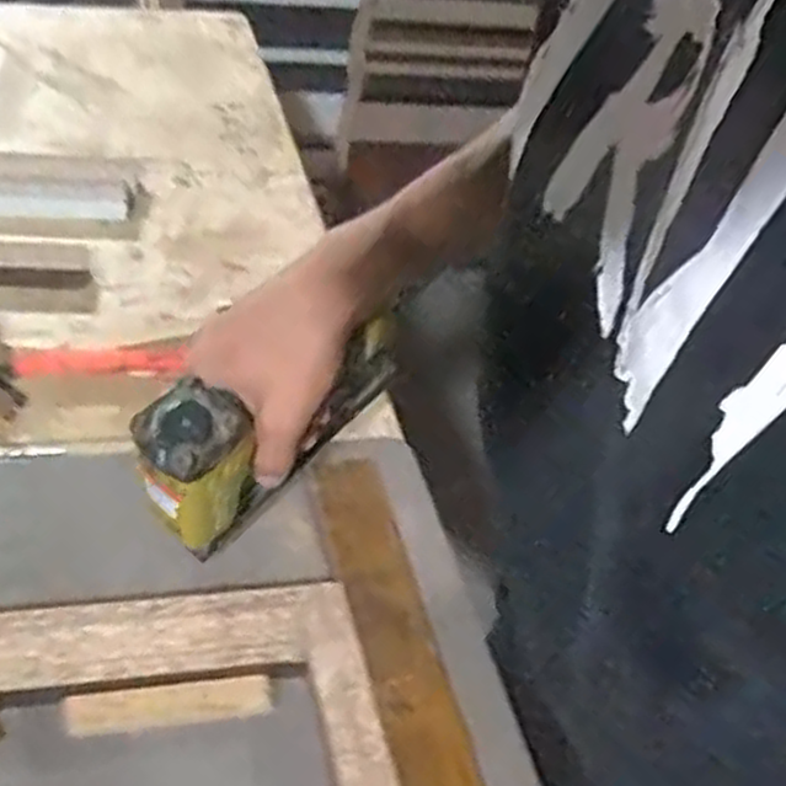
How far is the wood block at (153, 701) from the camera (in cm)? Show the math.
Opposite edges: (63, 719), (271, 693)
Physical size: about 11.4 cm
Apparent size = sqrt((271 - 63)^2 + (719 - 693)^2) = 210 px
Focal length: about 920 px
Depth = focal length * physical size / apparent size = 920 * 11.4 / 210 = 49.9 cm
